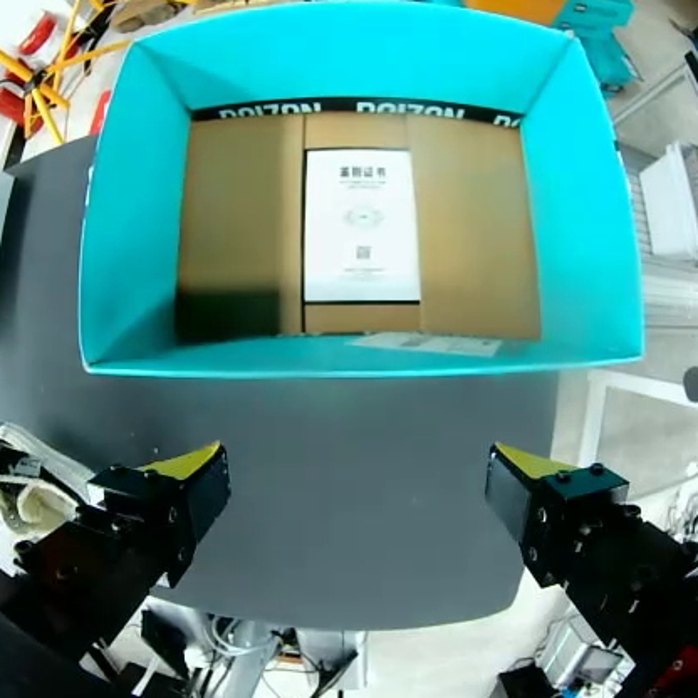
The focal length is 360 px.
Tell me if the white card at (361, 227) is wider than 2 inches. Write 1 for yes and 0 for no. 1
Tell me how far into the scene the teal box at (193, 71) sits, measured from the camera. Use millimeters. It's roughly 247 millimeters from the lens.
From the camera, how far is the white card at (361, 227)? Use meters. Close to 0.345 meters.
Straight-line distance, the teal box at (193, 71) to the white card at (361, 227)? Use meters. Just about 0.240 meters.
